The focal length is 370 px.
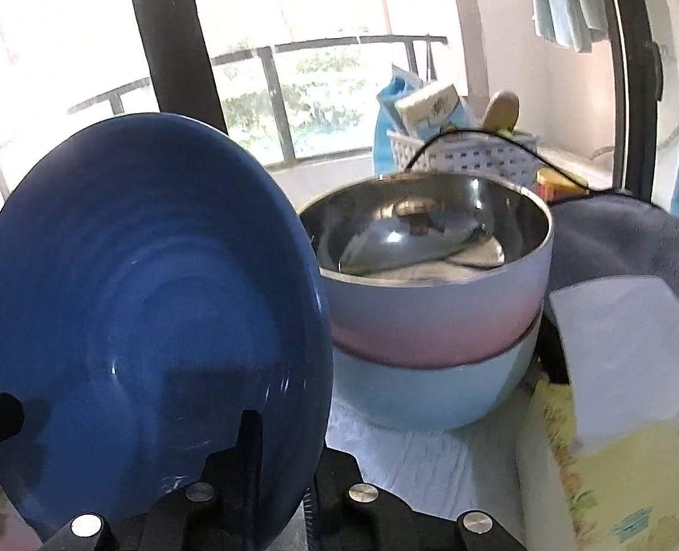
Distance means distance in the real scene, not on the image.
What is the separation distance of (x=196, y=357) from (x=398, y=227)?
0.380ft

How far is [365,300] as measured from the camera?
0.395 ft

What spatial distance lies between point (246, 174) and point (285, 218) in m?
0.020

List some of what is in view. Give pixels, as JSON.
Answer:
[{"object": "tissue pack", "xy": [647, 441]}]

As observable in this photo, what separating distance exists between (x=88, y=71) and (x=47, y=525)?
6.320ft

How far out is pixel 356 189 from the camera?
0.650 feet

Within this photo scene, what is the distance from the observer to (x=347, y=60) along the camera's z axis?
171.6 centimetres

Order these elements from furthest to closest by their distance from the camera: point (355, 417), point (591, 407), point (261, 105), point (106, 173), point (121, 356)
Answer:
1. point (261, 105)
2. point (355, 417)
3. point (121, 356)
4. point (106, 173)
5. point (591, 407)

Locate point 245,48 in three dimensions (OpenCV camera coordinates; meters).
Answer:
(-0.400, -1.123, 1.526)

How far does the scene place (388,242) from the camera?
18.6 cm

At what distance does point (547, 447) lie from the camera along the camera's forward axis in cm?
11.2

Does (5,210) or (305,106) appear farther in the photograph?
(305,106)

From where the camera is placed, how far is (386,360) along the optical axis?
0.430ft

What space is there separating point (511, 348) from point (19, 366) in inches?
8.50

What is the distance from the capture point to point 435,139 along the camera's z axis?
23.0 cm

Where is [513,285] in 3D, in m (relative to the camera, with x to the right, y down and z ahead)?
(0.058, 0.002, 0.115)

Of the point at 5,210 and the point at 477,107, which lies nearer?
the point at 5,210

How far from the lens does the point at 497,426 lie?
0.171m
